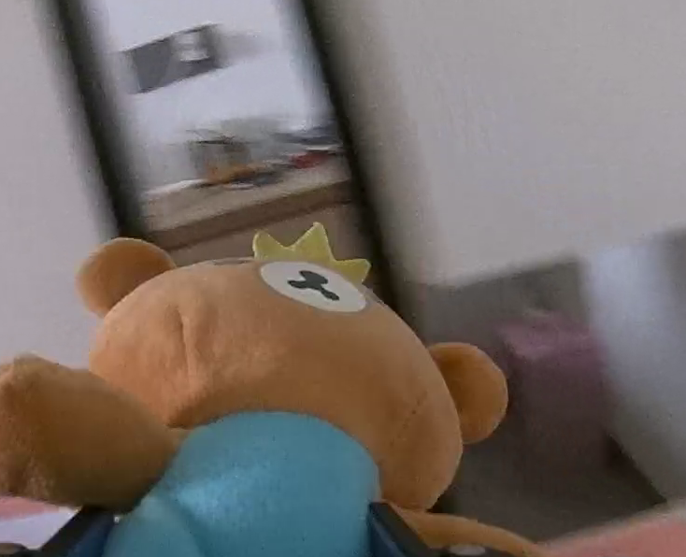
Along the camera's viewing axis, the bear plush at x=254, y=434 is 13 centimetres out.
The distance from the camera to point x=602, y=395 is 106 centimetres.
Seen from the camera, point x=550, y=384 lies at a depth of 105 centimetres.
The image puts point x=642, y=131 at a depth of 39 centimetres.
